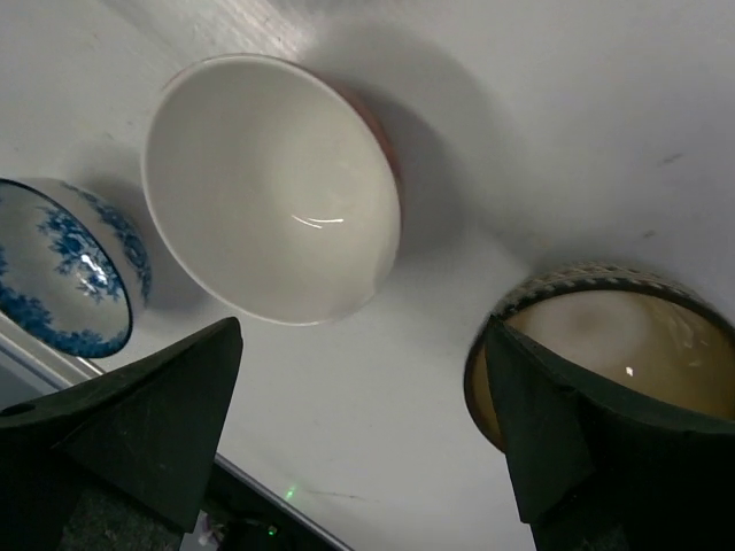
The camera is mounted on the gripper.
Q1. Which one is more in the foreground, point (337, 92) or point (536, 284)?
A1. Point (337, 92).

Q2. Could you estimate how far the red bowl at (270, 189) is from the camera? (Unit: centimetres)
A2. 24.8 cm.

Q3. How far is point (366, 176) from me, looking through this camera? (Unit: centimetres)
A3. 22.9 cm.

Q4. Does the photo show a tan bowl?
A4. Yes.

